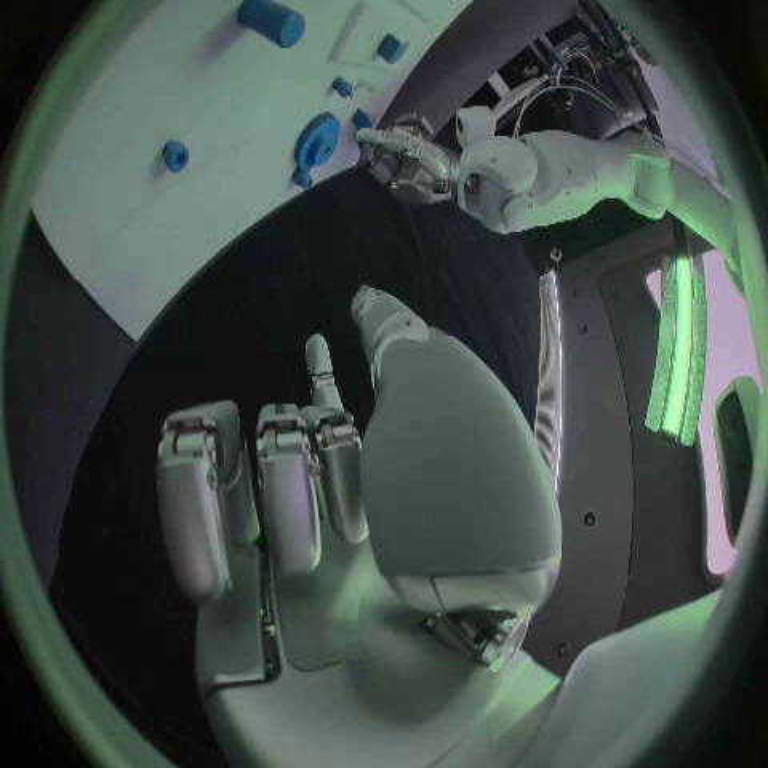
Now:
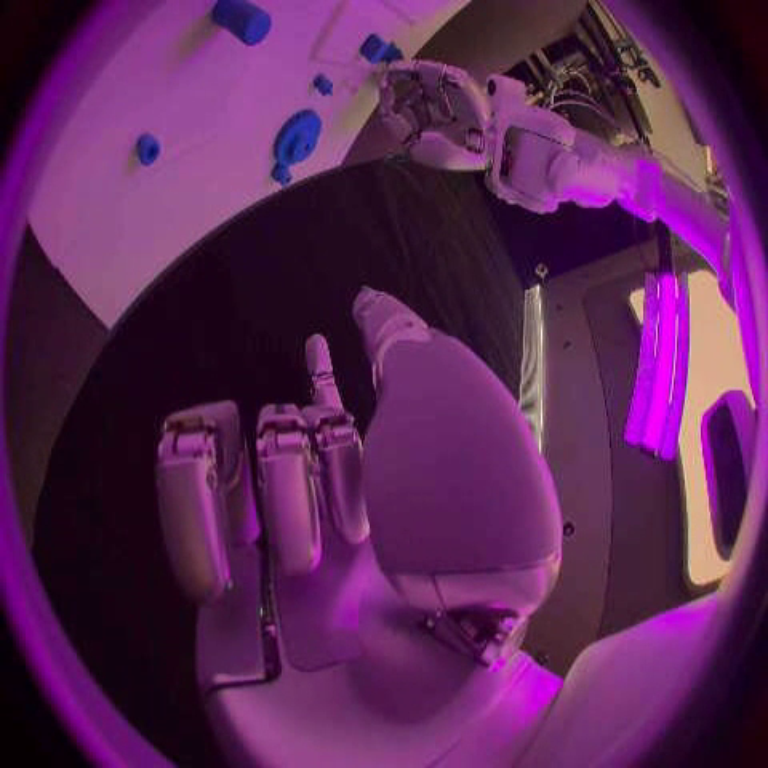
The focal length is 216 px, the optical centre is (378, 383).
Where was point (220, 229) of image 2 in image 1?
[245, 234]
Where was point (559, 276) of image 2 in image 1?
[573, 259]
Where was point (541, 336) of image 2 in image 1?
[558, 322]
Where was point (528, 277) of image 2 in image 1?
[543, 262]
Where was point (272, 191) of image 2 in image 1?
[295, 193]
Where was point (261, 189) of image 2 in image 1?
[284, 193]
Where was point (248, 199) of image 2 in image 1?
[273, 203]
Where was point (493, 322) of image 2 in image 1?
[509, 310]
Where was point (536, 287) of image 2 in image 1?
[551, 272]
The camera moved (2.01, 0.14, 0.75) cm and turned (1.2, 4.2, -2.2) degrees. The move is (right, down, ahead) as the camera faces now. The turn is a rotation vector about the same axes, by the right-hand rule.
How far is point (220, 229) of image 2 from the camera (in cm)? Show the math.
Same point in image 1: (245, 234)
Lens distortion: too large to triangulate
Estimated depth ≈ 19.4 cm
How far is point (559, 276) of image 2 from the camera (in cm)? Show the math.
Same point in image 1: (573, 259)
Lens distortion: too large to triangulate
Estimated depth ≈ 194.2 cm
